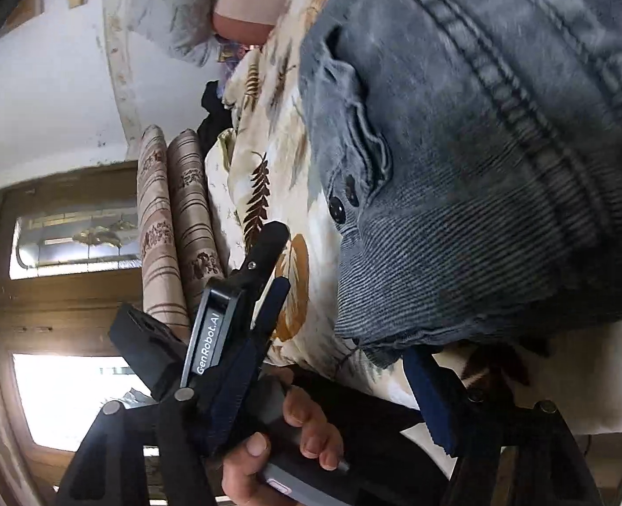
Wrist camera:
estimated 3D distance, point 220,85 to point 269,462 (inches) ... 36
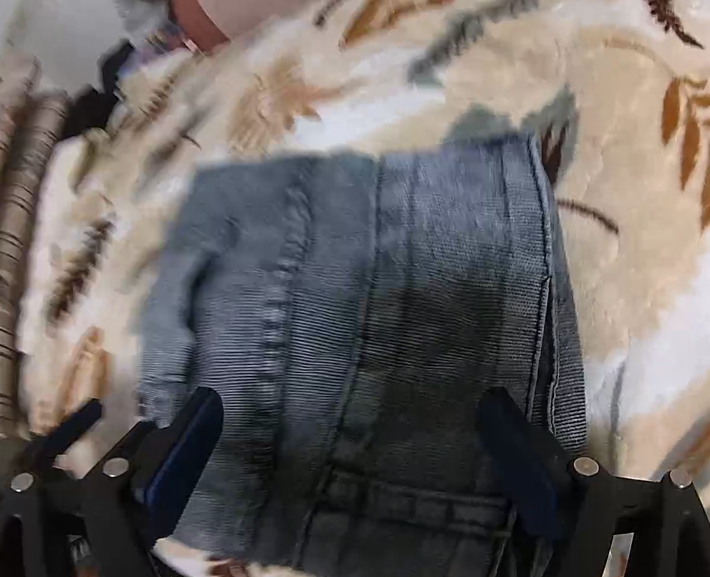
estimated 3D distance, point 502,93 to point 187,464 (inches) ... 9
